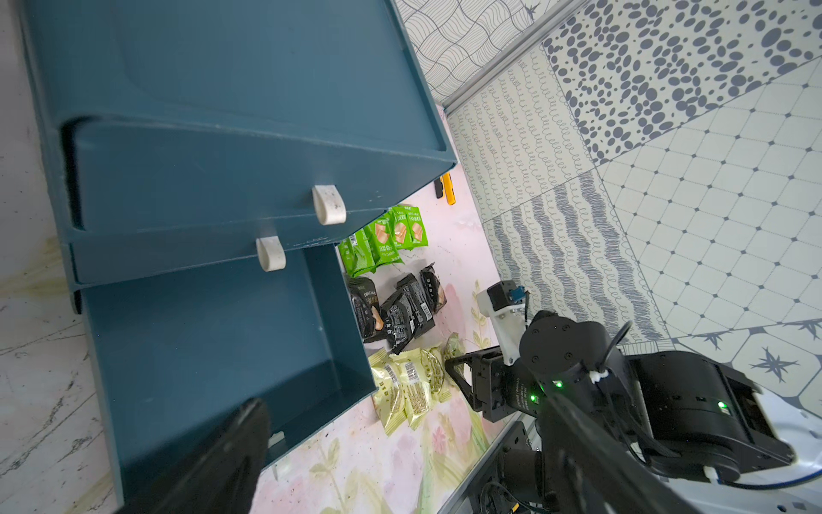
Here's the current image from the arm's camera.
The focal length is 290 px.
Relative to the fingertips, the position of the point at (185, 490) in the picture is lower.
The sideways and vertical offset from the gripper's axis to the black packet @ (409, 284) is 0.7 centimetres to the right and 15.9 centimetres down.
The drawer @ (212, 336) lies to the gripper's left.
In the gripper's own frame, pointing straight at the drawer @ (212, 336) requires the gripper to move down.
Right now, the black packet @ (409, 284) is 35.3 centimetres from the gripper tips.
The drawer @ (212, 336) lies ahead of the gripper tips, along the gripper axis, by 13.4 centimetres.
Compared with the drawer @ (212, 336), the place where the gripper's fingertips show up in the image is lower.
